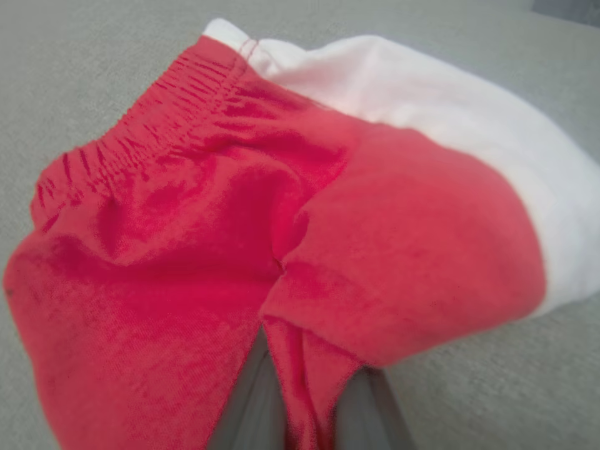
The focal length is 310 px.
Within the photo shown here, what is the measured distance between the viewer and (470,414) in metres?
0.088

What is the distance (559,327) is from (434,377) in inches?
1.71

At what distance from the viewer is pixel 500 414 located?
0.086m

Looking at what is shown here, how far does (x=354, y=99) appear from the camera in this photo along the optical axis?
0.136 metres

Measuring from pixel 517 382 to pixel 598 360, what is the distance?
0.082ft

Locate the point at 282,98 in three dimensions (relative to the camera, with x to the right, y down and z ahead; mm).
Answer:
(-7, -55, 139)

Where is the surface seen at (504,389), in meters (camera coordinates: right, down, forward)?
(0.064, 0.051, 0.089)

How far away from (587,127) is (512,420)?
12.2 cm

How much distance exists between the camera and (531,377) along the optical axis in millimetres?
89

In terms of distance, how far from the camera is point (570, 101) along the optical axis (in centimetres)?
13.1

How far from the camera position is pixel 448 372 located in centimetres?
9.6

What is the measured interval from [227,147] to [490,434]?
0.452ft

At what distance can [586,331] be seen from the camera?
0.298ft

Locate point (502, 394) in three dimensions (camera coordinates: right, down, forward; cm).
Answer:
(6.3, 5.2, 8.9)

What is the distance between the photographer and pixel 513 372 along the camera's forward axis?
0.091 meters

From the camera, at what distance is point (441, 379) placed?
0.314 ft
